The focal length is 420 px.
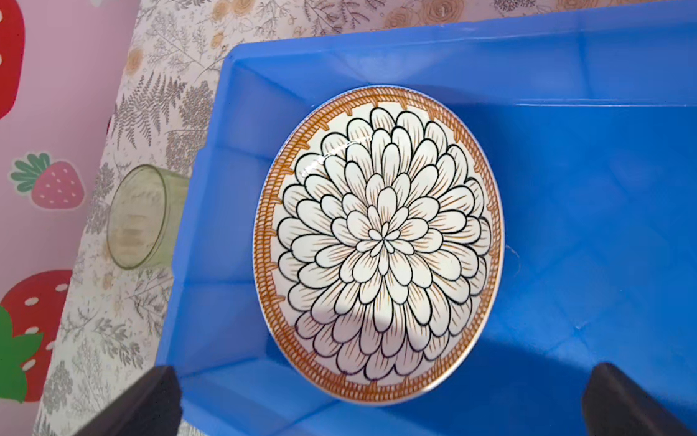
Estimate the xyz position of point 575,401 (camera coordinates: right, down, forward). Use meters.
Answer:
(0.133, 0.098, 0.251)

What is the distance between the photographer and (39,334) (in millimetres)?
655

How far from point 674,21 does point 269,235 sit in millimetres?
293

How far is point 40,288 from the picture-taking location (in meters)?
0.643

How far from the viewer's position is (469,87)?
27.5cm

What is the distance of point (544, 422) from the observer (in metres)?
0.260

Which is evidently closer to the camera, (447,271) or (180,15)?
(447,271)

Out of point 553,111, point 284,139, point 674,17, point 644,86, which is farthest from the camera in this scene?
point 284,139

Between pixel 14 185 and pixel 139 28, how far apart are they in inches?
10.03

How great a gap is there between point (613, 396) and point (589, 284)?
0.616 ft

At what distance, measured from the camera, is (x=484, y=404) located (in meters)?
0.280

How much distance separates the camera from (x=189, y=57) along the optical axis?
524 millimetres

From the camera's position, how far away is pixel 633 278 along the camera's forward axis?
0.237 metres

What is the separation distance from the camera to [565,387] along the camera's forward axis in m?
0.255

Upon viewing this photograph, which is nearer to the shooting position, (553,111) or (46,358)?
(553,111)

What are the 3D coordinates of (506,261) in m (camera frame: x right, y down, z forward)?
(0.106, 0.026, 0.278)

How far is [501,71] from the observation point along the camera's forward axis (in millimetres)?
239

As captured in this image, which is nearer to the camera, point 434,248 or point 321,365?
point 434,248

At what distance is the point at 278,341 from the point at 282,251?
2.55 inches

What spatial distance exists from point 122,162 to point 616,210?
1.869 feet

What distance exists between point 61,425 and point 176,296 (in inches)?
14.62

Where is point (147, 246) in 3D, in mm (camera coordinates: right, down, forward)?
(-162, 18, 365)

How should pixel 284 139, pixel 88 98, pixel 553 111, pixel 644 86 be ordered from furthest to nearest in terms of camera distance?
1. pixel 88 98
2. pixel 284 139
3. pixel 553 111
4. pixel 644 86
